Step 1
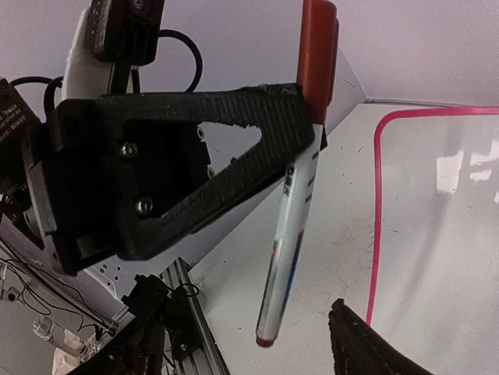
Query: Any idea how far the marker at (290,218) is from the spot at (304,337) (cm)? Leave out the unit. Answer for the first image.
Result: 35.5
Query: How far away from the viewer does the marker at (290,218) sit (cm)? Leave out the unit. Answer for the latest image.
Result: 8.7
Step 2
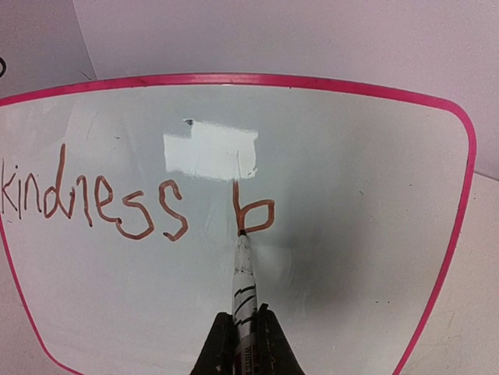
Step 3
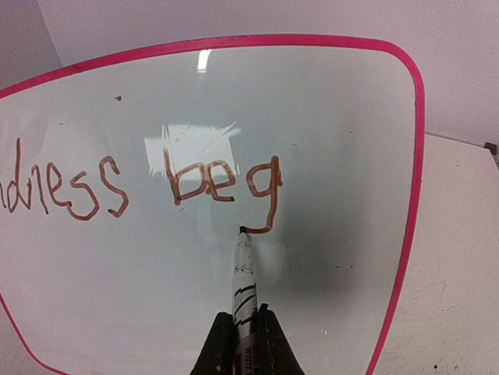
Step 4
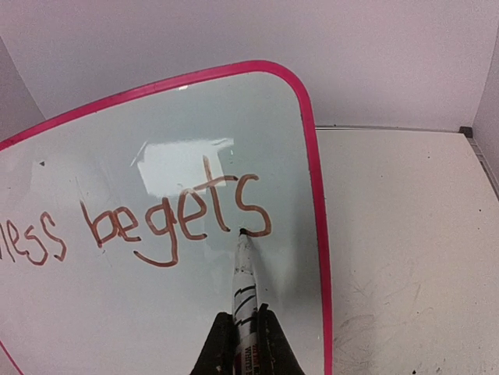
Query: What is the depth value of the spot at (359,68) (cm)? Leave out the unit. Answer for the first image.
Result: 70.7
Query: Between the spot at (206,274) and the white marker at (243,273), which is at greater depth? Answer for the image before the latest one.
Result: spot at (206,274)
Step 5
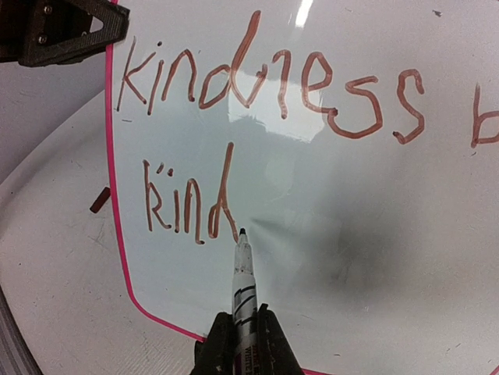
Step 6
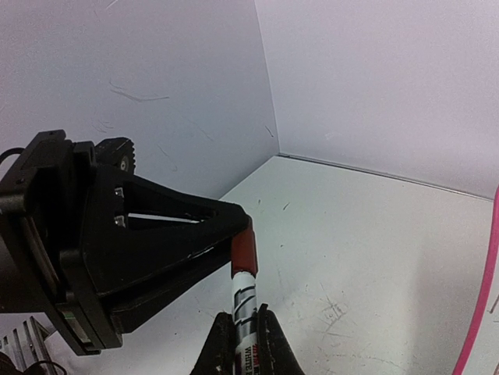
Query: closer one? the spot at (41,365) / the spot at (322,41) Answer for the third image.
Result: spot at (322,41)
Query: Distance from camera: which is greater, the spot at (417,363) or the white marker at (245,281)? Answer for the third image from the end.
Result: spot at (417,363)
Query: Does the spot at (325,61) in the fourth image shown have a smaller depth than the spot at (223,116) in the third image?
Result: No.
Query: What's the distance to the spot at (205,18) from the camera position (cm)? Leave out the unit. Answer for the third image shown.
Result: 44.9
